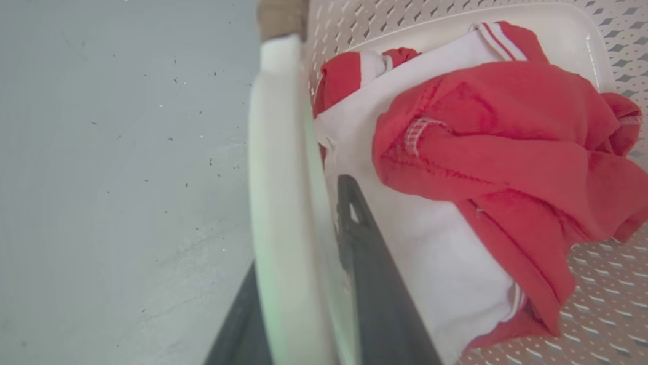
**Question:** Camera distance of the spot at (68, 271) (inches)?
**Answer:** 8.2 in

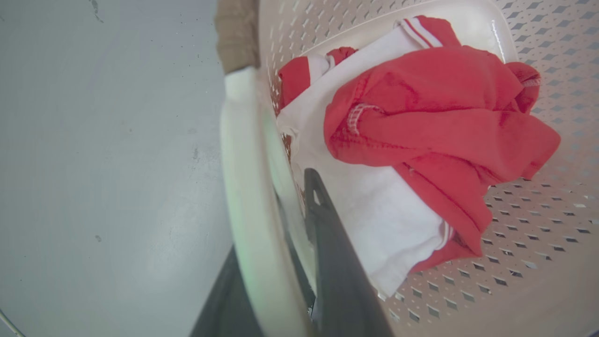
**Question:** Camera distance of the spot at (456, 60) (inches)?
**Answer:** 5.6 in

